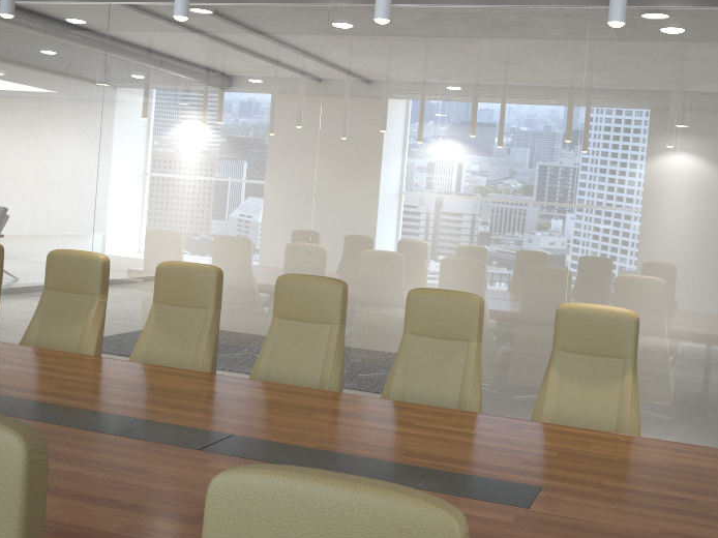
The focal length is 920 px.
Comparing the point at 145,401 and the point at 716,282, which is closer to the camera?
the point at 145,401

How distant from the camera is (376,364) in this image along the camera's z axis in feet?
23.0

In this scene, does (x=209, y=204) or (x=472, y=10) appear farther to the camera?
(x=209, y=204)

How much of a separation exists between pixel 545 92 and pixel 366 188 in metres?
1.52

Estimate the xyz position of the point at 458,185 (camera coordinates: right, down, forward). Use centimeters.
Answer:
(74, -61, 671)

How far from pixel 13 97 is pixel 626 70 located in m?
5.22

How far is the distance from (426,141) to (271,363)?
2357 millimetres

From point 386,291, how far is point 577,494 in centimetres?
387

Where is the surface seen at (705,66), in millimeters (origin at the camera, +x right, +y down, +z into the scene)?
(2350, -1372, 6058)

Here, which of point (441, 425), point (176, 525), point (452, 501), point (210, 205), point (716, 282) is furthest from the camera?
point (210, 205)

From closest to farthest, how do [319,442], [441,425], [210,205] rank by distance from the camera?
[319,442] → [441,425] → [210,205]

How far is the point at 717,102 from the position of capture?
19.8 feet

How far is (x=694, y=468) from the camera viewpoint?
3.61m

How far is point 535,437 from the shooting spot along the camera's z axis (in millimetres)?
3945

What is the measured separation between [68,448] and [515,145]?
13.7ft

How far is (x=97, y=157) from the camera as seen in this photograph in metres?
7.84

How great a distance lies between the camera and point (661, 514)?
301 cm

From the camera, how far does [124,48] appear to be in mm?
7701

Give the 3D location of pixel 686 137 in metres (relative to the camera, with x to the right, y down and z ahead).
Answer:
(2.24, -0.90, 6.12)

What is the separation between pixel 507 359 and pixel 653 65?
2.31 meters

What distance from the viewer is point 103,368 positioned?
4775 millimetres

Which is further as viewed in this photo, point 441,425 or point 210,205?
point 210,205

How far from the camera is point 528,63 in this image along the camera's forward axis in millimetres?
6493
